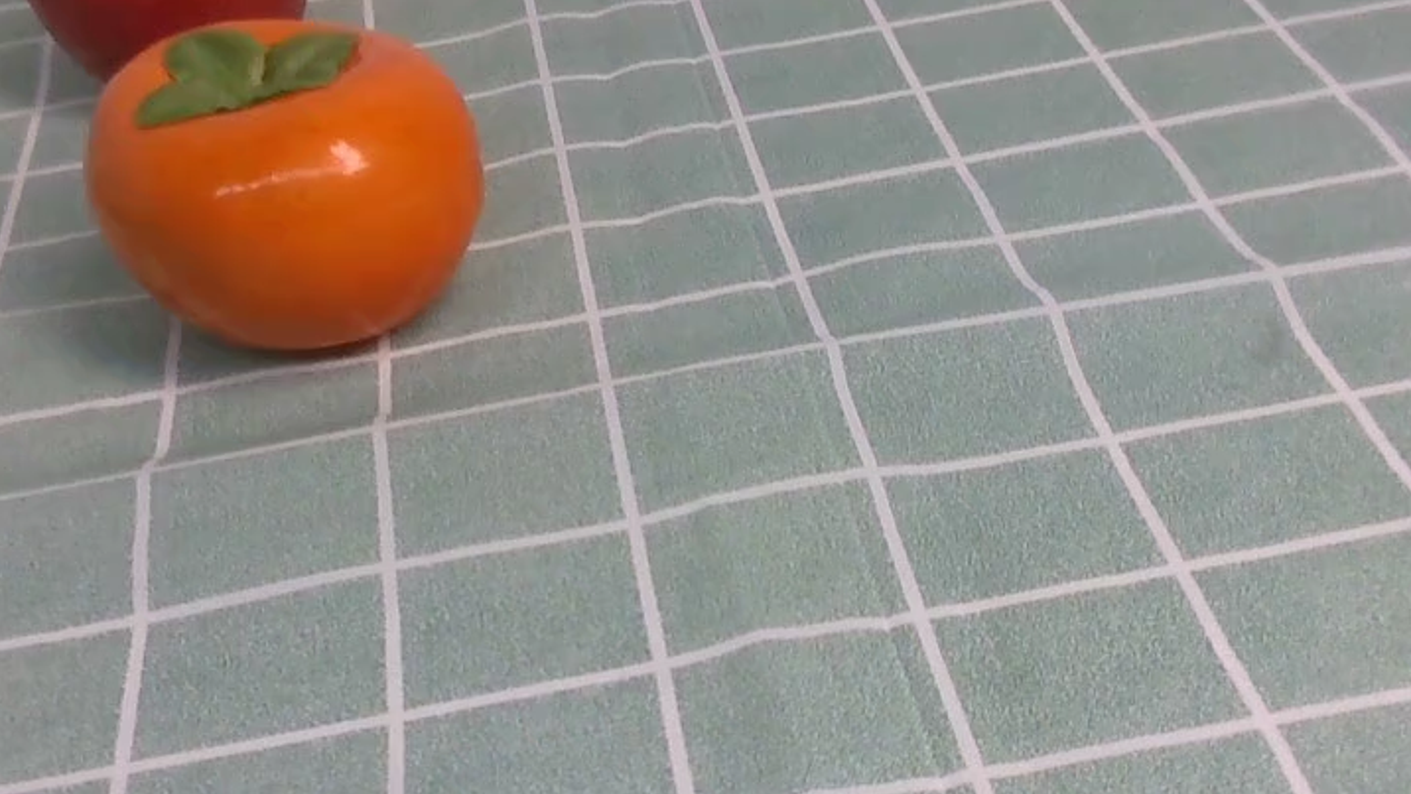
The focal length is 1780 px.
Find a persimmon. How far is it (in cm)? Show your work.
Location: (284, 144)
Endpoints: (87, 186), (481, 186)
Size in pixels = 481 − 87 = 394 px
True size ≈ 8.2 cm
Depth = focal length × true size ÷ size in pixels = 1780 × 8.2 ÷ 394 = 37.0 cm
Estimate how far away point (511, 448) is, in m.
0.369
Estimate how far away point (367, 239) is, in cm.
37.3
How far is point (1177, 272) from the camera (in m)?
0.389
